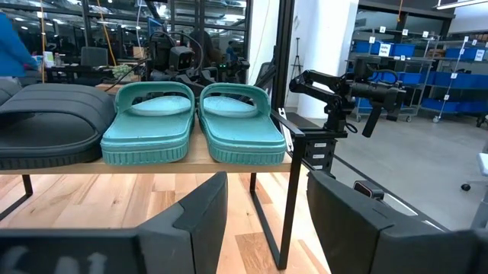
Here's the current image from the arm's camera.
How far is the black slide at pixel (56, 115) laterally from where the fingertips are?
About 7.8 in to the left, I think.

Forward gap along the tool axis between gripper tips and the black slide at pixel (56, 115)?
Still 5.5 in.

